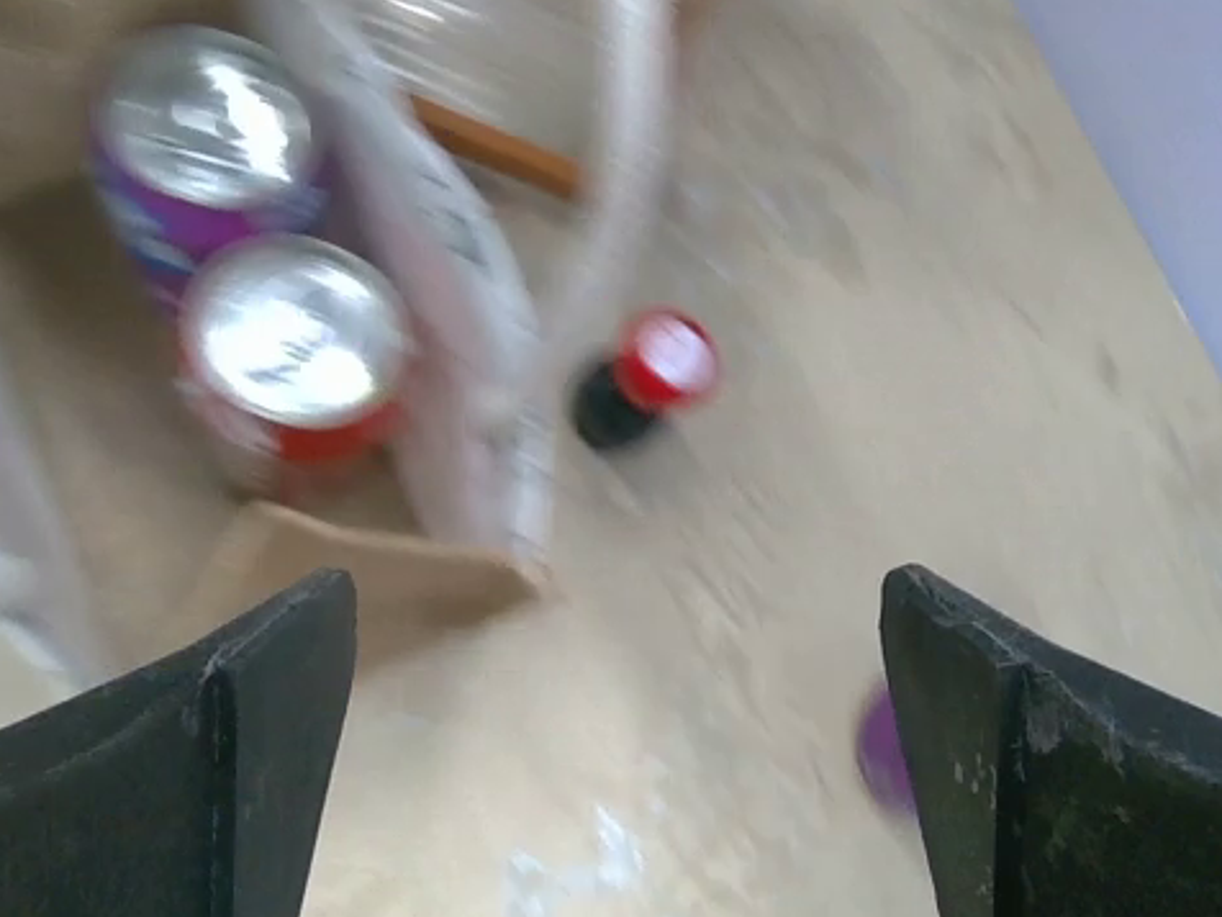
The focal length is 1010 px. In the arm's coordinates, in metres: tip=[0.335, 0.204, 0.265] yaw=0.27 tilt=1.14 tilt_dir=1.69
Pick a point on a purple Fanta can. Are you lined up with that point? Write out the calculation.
Purple Fanta can: at (211, 155)
Going straight down, the gripper lands at: (410, 662)
Gap right in the picture ≈ -0.075 m
Gap up in the picture ≈ 0.133 m
Picture right, in the arm's axes = (cos(yaw), sin(yaw)) = (cos(0.27), sin(0.27)) = (0.964, 0.267)
Picture up, in the arm's axes = (-sin(yaw), cos(yaw)) = (-0.267, 0.964)
Move = gap right * picture right + gap up * picture up = -0.075 * (0.964, 0.267) + 0.133 * (-0.267, 0.964) = (-0.108, 0.108) m
Target = tip + move = (0.335, 0.204) + (-0.108, 0.108) = (0.227, 0.312) m
Distance to move = sqrt((-0.108)^2 + 0.108^2) = 0.153 m
Lined up (within 0.02 m)? 0.153 >= 0.02, so no
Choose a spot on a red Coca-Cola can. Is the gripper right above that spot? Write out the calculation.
Red Coca-Cola can: at (296, 342)
Going straight down, the gripper lands at: (410, 662)
Gap right in the picture ≈ -0.049 m
Gap up in the picture ≈ 0.080 m
Picture right, in the arm's axes = (cos(yaw), sin(yaw)) = (cos(0.27), sin(0.27)) = (0.964, 0.267)
Picture up, in the arm's axes = (-sin(yaw), cos(yaw)) = (-0.267, 0.964)
Move = gap right * picture right + gap up * picture up = -0.049 * (0.964, 0.267) + 0.080 * (-0.267, 0.964) = (-0.069, 0.064) m
Target = tip + move = (0.335, 0.204) + (-0.069, 0.064) = (0.266, 0.268) m
Distance to move = sqrt((-0.069)^2 + 0.064^2) = 0.094 m
Lined up (within 0.02 m)? 0.094 >= 0.02, so no
